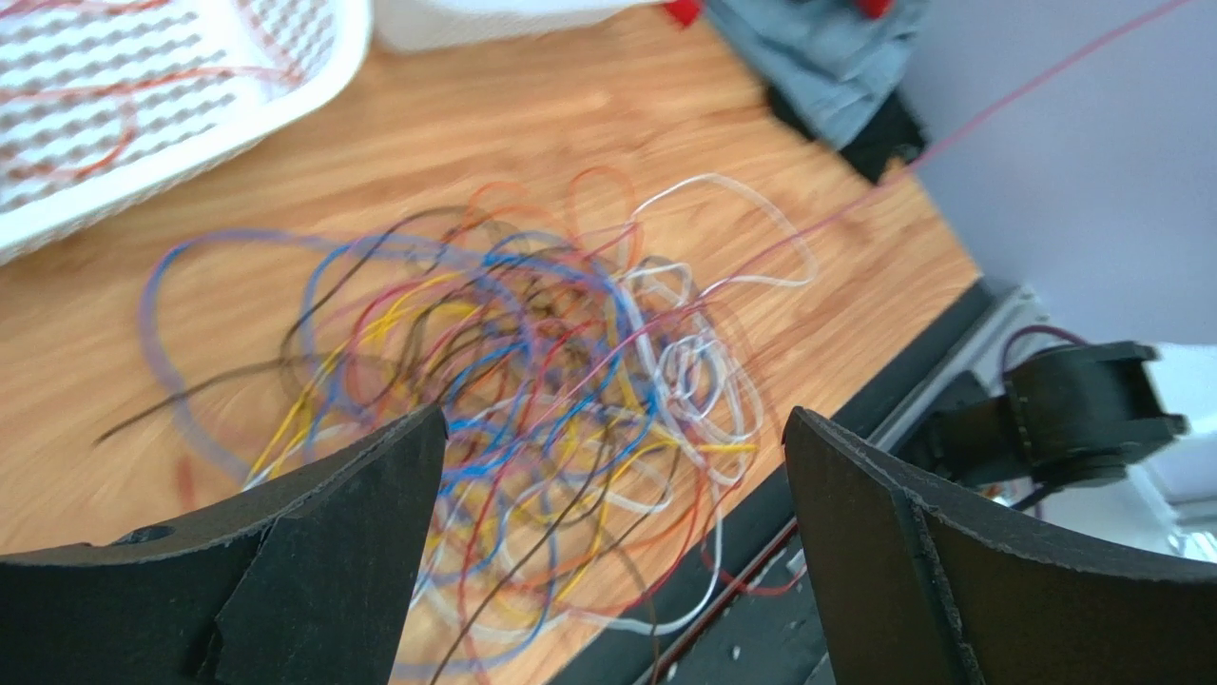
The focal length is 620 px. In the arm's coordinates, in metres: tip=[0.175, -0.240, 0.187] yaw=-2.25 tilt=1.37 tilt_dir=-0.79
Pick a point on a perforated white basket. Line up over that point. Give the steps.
Perforated white basket: at (234, 63)
Spot straight below the gripper: (439, 540)
Gap right in the picture ≈ -0.143 m
Gap up in the picture ≈ 0.224 m
Picture right, in the arm's axes = (cos(yaw), sin(yaw)) = (cos(-2.25), sin(-2.25)) = (-0.628, -0.778)
Picture up, in the arm's axes = (-sin(yaw), cos(yaw)) = (0.778, -0.628)
Move = gap right · picture right + gap up · picture up = -0.143 · (-0.628, -0.778) + 0.224 · (0.778, -0.628) = (0.264, -0.029) m
New position = tip + move = (0.175, -0.240) + (0.264, -0.029) = (0.439, -0.269) m
Distance to move = √(0.264² + (-0.029)²) = 0.266 m
Lined up to begin with (within 0.02 m)? 0.266 ≥ 0.02, so no
